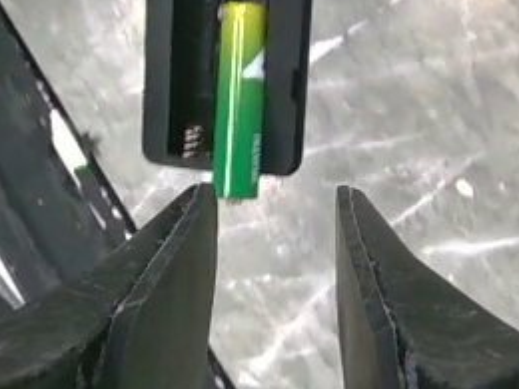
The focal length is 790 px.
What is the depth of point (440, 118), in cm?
33.9
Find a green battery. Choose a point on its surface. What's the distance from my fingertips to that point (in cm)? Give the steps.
Where the fingertips would meet: at (271, 203), depth ≈ 14.9 cm
Green battery: at (238, 108), depth ≈ 17.1 cm
Forward = object depth - fingertip depth = 17.1 - 14.9 = 2.2 cm
Right of the fingertips ≈ -0.8 cm
Down from the fingertips ≈ -1.8 cm
Total distance = √(forward² + right² + down²) = √(2.2² + (-0.8)² + (-1.8)²) = 3.0 cm
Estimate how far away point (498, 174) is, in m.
0.33
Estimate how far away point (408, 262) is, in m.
0.10
